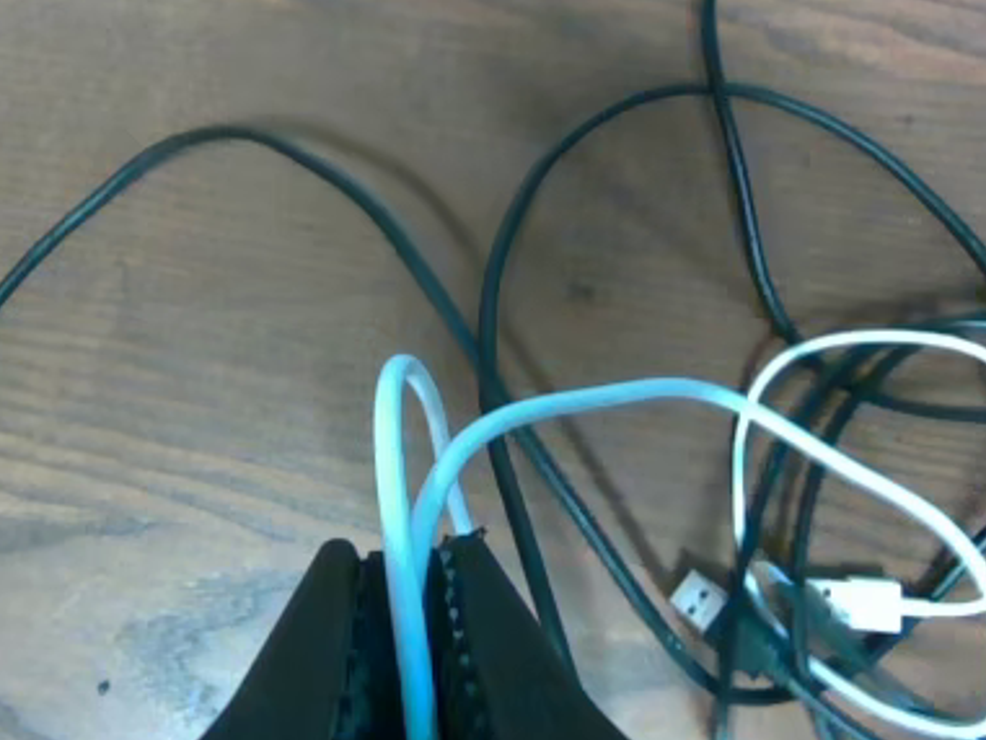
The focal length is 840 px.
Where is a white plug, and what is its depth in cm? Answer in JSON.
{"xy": [865, 598], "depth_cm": 23.7}
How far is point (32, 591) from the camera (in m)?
0.249
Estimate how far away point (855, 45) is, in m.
0.288
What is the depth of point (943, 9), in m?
0.291
